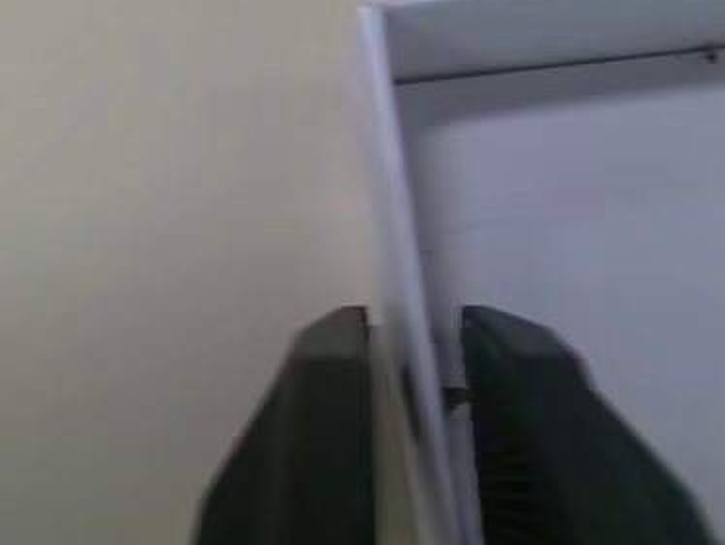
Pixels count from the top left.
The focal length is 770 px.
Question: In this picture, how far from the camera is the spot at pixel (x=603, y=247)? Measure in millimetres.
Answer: 114 millimetres

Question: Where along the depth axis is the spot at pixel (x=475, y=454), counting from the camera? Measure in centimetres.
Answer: 8.3 centimetres

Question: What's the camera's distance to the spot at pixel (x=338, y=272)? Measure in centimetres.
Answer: 10.8 centimetres

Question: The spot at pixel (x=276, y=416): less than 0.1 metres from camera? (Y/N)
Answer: Y

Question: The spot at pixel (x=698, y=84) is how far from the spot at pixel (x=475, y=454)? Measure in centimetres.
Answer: 7.5 centimetres

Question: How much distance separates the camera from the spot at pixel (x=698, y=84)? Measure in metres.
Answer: 0.122 metres

